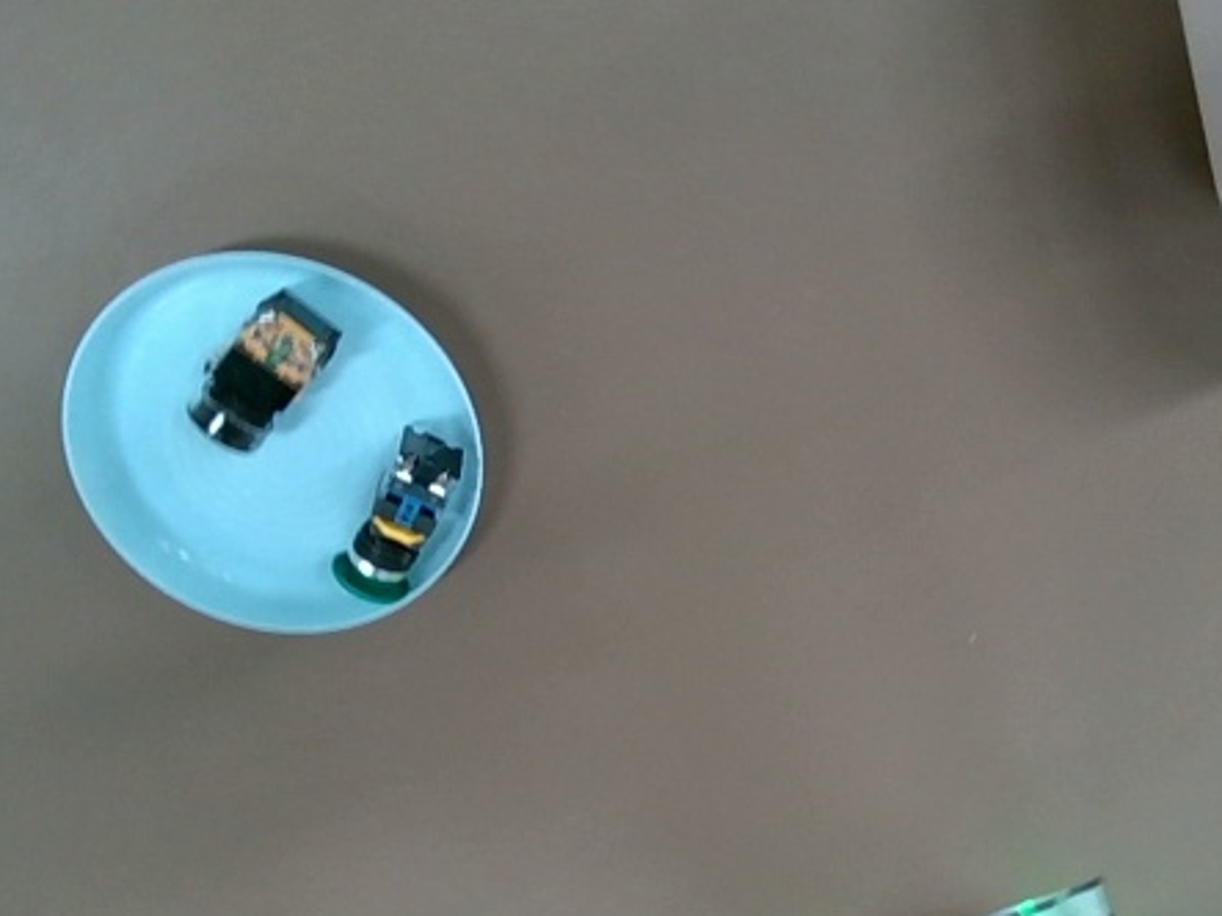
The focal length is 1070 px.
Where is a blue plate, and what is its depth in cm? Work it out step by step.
Location: (235, 533)
Edge pixels: (123, 293), (421, 591)
Span in pixels = √((421 − 123)² + (591 − 293)²) = 421 px
Physical span ≈ 18.6 cm
Distance from the camera = focal length × physical span ÷ span in pixels = 1070 × 18.6 ÷ 421 = 47.3 cm
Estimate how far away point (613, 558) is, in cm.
54.6
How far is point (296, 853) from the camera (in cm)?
62.0
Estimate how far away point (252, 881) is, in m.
0.63
